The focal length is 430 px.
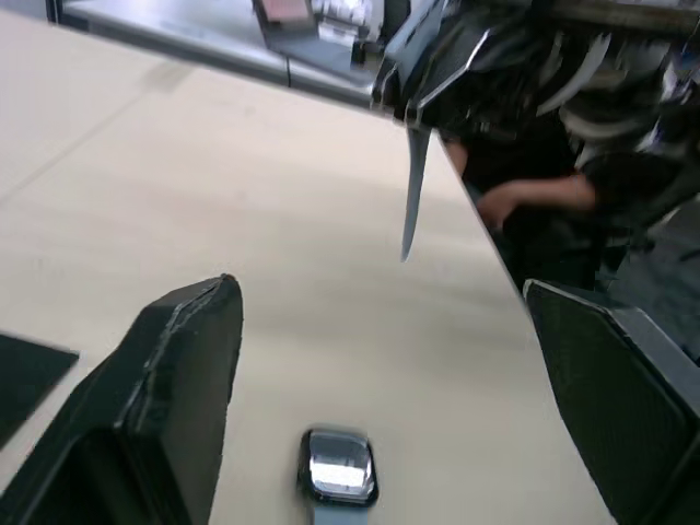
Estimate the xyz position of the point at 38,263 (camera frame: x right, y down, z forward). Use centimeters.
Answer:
(-17.8, -0.1, 24.8)

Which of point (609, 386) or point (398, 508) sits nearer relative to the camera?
point (609, 386)

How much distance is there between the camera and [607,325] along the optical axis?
7.1cm

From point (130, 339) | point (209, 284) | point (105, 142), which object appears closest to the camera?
point (130, 339)

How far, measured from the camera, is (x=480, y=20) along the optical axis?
0.11m

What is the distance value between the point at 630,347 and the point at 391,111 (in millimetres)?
70

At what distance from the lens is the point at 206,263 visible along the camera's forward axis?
28.7cm

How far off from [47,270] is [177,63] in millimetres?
478

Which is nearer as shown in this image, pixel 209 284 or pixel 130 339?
pixel 130 339

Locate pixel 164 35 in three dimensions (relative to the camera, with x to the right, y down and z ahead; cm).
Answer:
(-35.7, -45.7, 84.4)

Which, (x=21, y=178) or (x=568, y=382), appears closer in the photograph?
(x=568, y=382)

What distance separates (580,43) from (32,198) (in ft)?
1.09

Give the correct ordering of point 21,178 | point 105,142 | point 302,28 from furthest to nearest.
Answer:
point 302,28, point 105,142, point 21,178

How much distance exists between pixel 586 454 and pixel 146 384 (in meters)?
0.08

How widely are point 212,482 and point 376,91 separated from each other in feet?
0.29

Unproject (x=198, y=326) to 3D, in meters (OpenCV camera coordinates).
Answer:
(-0.023, 0.010, 0.069)

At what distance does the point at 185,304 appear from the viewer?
7.4cm

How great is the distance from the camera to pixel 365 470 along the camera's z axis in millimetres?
190

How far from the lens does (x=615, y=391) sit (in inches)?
2.69

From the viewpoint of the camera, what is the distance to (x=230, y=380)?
9.0 cm

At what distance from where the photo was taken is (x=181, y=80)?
0.56 metres

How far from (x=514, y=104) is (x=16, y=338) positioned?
0.24 meters

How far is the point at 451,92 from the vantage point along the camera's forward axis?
0.326 feet
